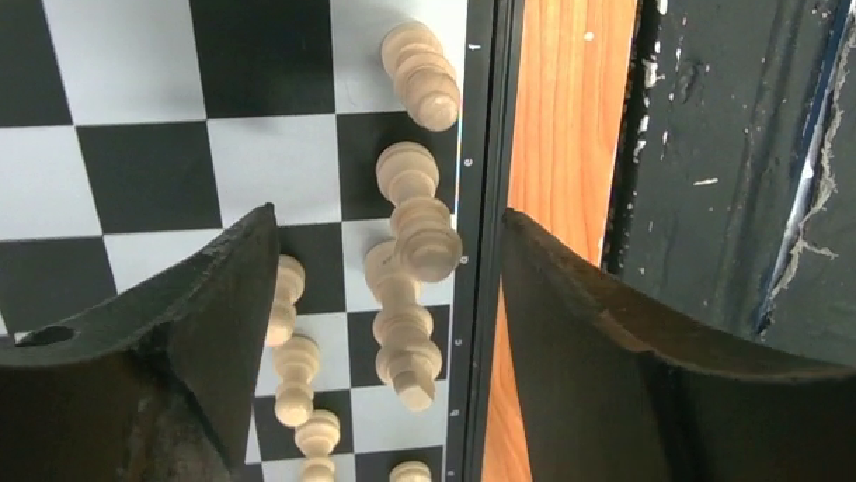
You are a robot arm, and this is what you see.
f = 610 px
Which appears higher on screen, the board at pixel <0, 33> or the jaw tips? The board at pixel <0, 33>
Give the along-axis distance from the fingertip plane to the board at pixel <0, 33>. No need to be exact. Approximately 4 cm
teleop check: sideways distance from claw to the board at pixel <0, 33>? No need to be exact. 10 cm left
